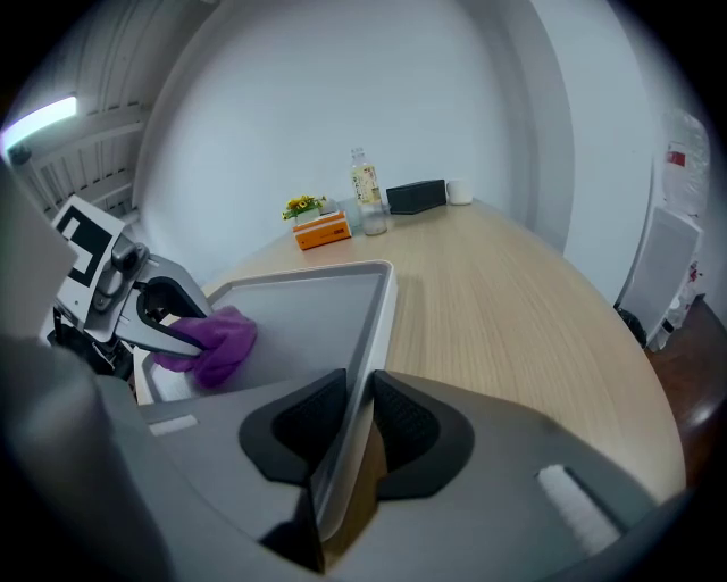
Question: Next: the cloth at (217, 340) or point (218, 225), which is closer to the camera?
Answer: the cloth at (217, 340)

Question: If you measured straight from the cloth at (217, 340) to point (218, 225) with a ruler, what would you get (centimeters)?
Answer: ~168.3 centimeters

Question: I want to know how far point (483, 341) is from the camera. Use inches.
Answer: ~5.0 inches

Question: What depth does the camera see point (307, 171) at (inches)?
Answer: ~30.8 inches

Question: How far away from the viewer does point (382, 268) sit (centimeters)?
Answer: ~21.9 centimeters

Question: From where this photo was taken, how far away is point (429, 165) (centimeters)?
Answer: ~62.5 centimeters

